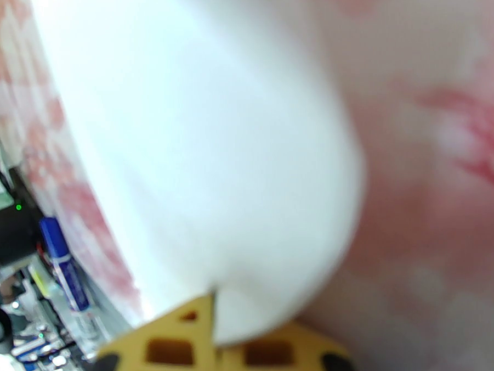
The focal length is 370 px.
| Wrist image vertical direction from the tool axis for the napkin @ x=180, y=102 | up |
| TCP to the napkin @ x=180, y=102 along tool axis | 1.3 centimetres |
| the napkin @ x=180, y=102 sideways distance from gripper | left 1.1 centimetres |
